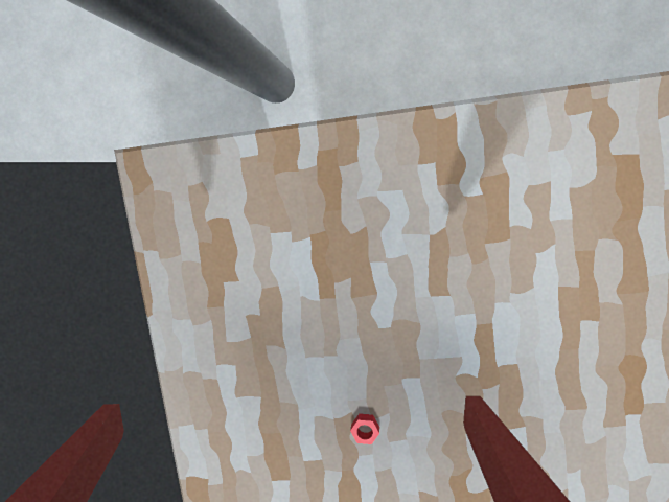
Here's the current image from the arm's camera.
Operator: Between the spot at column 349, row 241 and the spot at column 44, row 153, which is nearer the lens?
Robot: the spot at column 349, row 241
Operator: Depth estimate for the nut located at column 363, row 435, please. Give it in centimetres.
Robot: about 25.0 cm
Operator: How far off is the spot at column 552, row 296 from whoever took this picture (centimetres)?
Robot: about 22.9 cm
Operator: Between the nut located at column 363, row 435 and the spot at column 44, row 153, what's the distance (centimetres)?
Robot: about 127.8 cm
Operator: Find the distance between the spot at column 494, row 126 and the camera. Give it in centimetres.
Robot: about 21.9 cm
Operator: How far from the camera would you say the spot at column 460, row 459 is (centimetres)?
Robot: about 25.0 cm
